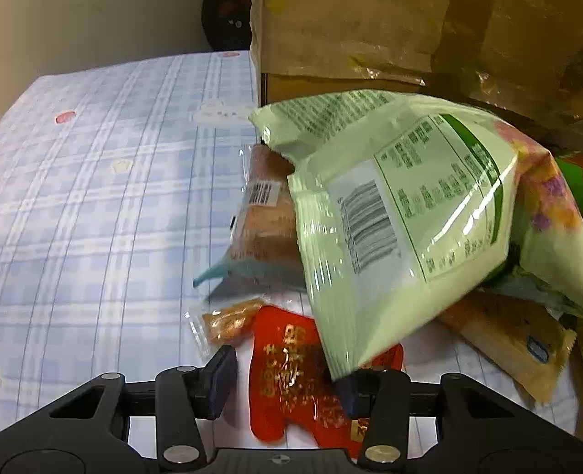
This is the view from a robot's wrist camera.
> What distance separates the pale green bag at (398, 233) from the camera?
4.4 inches
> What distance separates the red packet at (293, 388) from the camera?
5.7 inches
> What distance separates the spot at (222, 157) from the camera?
10.2 inches
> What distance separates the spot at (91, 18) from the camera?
30.3 inches
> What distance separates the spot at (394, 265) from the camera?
4.3 inches
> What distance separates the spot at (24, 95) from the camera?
12.6 inches
